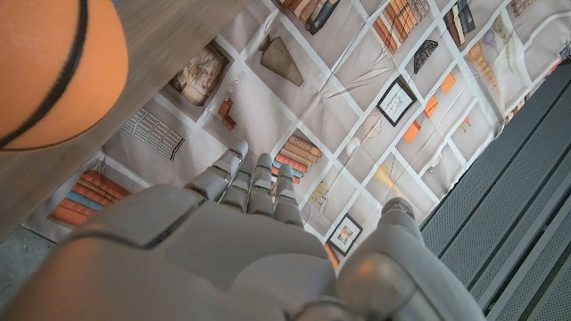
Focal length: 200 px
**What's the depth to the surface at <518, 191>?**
~118.9 centimeters

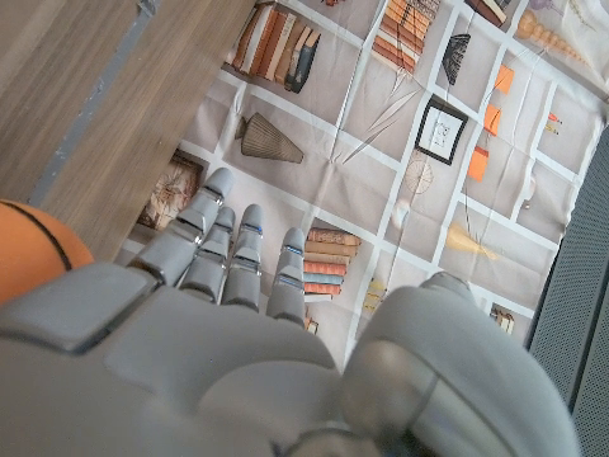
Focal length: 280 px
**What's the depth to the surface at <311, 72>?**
~55.7 centimeters

